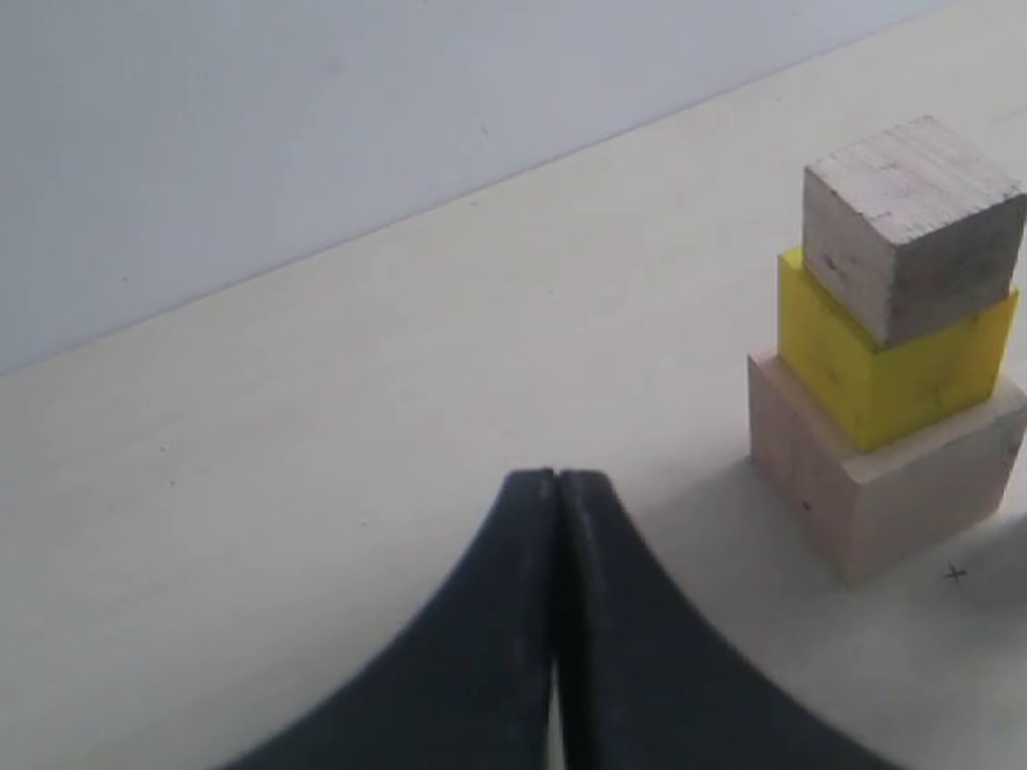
1. If this photo were rotated 180 degrees, would the yellow cube located at (886, 393) end up right of centre?
no
2. To push the large wooden cube located at (883, 506) off the farther of the photo's left and right edges, which side of it do I poke, left or right?
right
